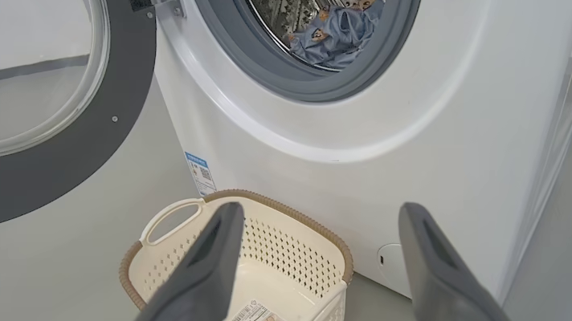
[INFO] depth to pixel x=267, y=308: 58.8 cm
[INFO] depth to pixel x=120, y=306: 64.1 cm
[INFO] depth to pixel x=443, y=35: 33.1 cm
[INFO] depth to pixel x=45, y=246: 78.9 cm
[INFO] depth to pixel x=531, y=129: 30.6 cm
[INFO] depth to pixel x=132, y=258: 53.6 cm
